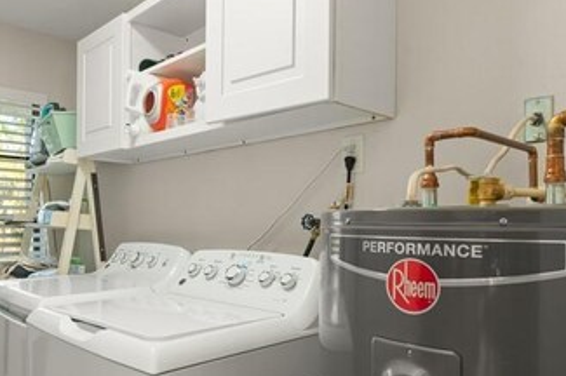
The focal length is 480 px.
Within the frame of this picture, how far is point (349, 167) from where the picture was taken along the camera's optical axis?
1.68 meters

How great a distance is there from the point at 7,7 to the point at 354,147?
2251mm

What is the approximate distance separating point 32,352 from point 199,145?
3.67 ft

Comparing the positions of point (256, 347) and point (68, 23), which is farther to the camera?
point (68, 23)

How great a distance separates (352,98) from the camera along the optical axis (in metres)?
1.41

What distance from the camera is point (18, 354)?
1486mm

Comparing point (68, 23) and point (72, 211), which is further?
point (68, 23)

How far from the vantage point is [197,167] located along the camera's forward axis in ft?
7.55

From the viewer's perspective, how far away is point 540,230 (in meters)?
0.67

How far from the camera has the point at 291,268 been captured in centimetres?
146

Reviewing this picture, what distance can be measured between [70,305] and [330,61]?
3.56 feet

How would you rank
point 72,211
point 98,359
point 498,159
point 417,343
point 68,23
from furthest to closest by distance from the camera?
point 68,23
point 72,211
point 498,159
point 98,359
point 417,343

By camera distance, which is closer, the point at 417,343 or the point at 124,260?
the point at 417,343

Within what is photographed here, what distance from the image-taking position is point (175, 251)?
202 cm

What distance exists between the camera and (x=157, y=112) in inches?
77.6

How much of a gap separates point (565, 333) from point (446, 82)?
0.98 m

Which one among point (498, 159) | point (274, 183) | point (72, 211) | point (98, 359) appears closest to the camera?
point (98, 359)

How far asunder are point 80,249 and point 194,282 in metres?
1.50

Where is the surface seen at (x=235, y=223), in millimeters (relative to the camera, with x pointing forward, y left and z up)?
(2080, 219, -161)

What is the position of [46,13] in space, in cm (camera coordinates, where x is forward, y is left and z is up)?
(273, 142, 104)

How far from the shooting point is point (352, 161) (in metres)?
1.68

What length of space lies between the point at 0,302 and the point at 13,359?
0.28 metres

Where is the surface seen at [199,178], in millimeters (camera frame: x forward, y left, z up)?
(2286, 418, 42)
